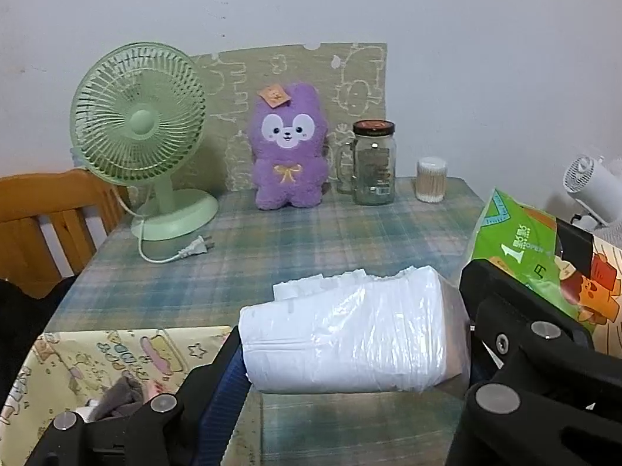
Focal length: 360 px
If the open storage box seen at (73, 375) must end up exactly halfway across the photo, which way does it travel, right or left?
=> Right
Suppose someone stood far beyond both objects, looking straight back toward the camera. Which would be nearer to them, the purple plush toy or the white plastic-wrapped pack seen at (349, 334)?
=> The purple plush toy
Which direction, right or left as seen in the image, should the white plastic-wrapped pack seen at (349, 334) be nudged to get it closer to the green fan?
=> Left
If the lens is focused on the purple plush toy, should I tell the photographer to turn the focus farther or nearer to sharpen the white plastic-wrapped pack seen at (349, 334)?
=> Nearer
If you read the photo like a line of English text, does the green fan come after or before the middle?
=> Before
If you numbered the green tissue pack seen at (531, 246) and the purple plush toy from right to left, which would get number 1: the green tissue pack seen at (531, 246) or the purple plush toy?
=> The green tissue pack
